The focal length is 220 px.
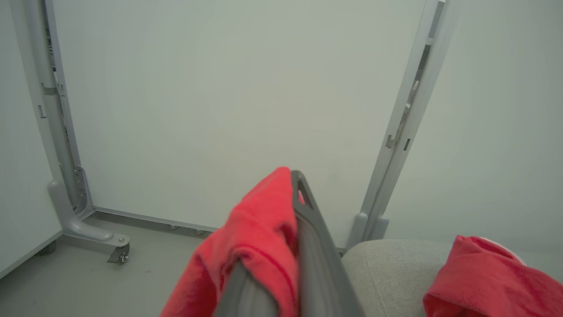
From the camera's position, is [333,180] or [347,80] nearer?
[347,80]

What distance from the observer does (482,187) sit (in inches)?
22.85

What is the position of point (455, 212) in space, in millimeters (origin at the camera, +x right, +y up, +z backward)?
(507, -158, -613)

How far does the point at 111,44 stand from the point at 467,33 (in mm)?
837

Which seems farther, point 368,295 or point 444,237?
point 444,237

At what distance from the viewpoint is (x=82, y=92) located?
0.57 metres

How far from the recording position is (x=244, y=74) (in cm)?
52.8

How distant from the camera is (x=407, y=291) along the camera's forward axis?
0.29m

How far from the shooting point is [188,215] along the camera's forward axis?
698 mm

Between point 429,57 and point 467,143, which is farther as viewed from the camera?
point 467,143

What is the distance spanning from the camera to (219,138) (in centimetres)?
59.6

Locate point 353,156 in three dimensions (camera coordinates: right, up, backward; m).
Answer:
(0.198, 0.005, -0.587)

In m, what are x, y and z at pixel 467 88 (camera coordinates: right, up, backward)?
(0.447, 0.168, -0.500)

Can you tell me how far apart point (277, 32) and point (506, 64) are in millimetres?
538

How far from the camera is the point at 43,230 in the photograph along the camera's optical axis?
530 mm

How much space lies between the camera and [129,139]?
2.008ft

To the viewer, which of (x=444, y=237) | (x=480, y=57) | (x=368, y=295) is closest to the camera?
(x=368, y=295)

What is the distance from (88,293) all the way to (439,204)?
0.97 metres

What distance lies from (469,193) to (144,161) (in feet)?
3.09

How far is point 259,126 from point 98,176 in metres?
0.55

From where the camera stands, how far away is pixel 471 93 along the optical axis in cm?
50.3

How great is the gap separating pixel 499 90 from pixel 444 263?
1.478ft

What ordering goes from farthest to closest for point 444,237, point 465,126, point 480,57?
point 444,237 → point 465,126 → point 480,57
